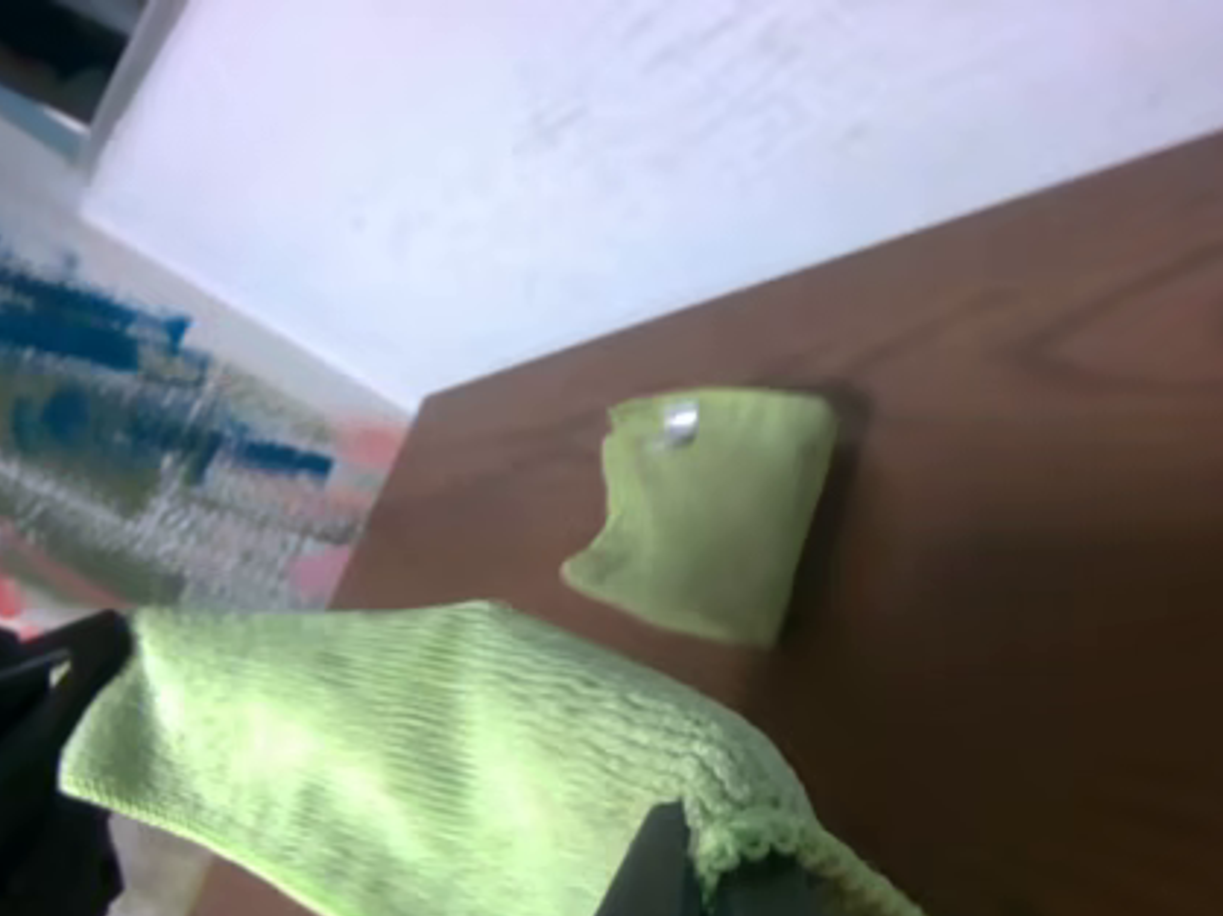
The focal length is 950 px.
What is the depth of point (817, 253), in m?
0.63
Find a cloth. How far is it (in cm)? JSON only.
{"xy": [715, 481], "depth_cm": 49.6}
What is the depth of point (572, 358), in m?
0.80
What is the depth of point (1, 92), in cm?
95.4
